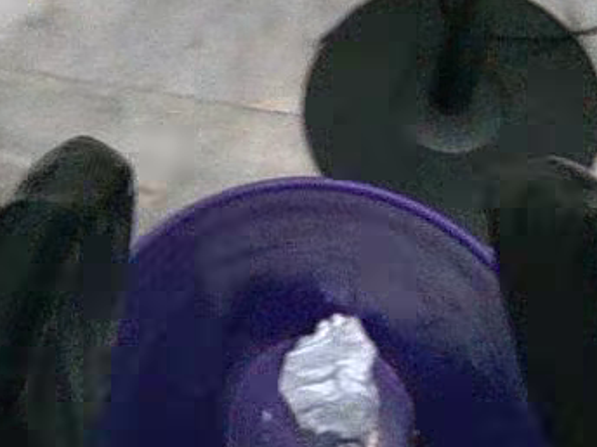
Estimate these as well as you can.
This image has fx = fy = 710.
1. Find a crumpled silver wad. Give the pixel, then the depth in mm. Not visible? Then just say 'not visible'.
<334, 382>, 610 mm
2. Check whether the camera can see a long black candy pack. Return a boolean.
False
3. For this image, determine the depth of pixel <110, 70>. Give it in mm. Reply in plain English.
From where the picture was taken, pixel <110, 70> is about 752 mm away.
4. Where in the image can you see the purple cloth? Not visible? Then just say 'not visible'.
not visible
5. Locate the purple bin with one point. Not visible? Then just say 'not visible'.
<356, 414>
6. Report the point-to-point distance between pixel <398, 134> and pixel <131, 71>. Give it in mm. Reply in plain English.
Pixel <398, 134> and pixel <131, 71> sit about 296 mm from each other.
